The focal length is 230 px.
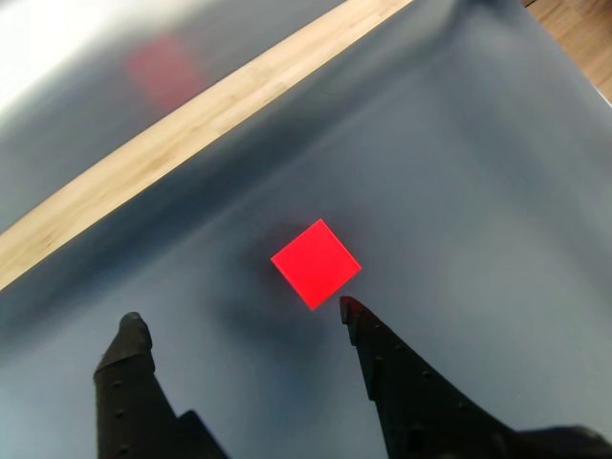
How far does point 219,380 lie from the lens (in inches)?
5.61

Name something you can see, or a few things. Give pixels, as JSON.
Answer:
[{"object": "small matte red cube", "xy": [316, 263]}]

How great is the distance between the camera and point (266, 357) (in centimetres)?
14.4

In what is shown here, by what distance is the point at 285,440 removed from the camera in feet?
0.467

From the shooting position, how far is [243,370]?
0.470 feet

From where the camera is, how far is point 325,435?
5.63 inches

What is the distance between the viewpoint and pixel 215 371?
143mm

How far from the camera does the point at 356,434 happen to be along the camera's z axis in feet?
0.470
